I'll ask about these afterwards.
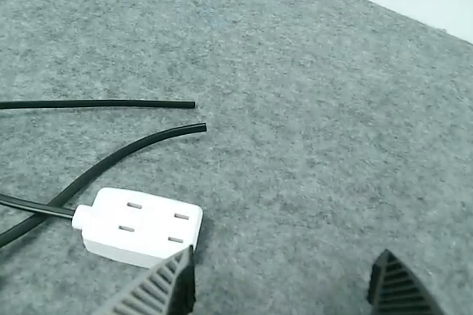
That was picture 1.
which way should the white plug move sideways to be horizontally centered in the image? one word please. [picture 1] Right.
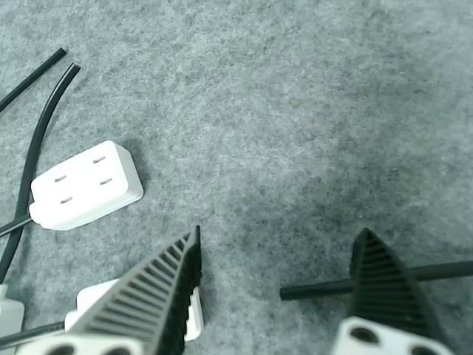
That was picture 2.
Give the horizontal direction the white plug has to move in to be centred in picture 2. Right.
